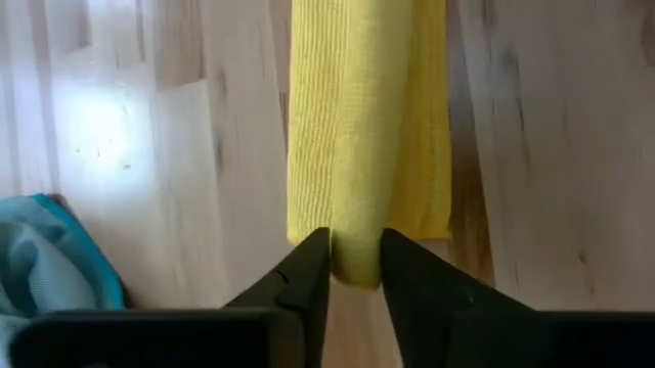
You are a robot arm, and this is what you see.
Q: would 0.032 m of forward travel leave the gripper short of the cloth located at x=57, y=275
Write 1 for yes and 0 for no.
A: 1
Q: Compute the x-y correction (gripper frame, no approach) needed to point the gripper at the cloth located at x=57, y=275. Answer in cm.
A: Left 17.5 cm; down 6.3 cm
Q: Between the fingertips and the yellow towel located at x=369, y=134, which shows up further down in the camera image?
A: The fingertips
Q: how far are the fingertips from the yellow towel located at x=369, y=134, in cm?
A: About 3.6 cm
